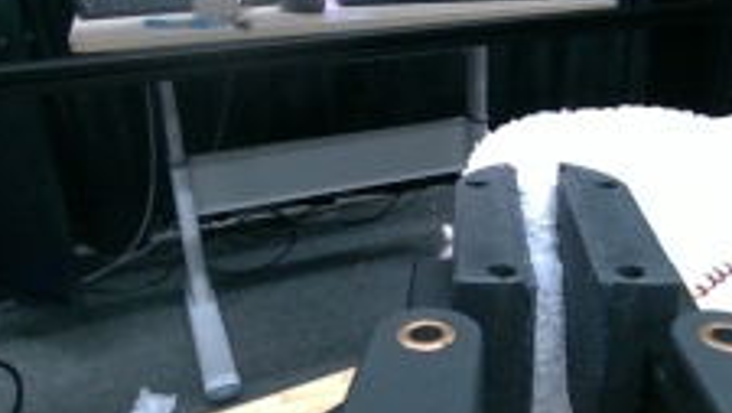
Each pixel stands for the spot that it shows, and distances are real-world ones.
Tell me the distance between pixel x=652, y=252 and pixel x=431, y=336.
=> about 0.1 ft
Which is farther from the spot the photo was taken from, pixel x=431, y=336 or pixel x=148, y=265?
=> pixel x=148, y=265
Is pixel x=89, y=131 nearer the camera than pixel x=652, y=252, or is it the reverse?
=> pixel x=652, y=252
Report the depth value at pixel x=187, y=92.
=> about 6.1 ft
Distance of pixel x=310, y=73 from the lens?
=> about 6.8 ft
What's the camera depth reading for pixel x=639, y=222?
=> about 0.3 ft
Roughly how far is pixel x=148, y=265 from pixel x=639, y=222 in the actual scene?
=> about 6.7 ft
